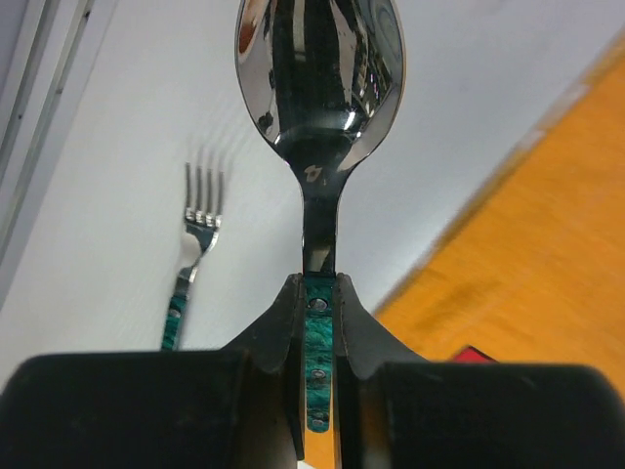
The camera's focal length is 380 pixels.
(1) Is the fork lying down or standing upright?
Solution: The fork is lying down on a white surface.
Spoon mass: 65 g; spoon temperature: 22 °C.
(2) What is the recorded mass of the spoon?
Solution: The recorded mass of the spoon is 65 g.
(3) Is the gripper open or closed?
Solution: The gripper is closed around the handle of a utensil.
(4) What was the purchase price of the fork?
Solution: The purchase price of the fork cannot be determined from the photo.
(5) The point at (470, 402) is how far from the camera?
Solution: 3 cm
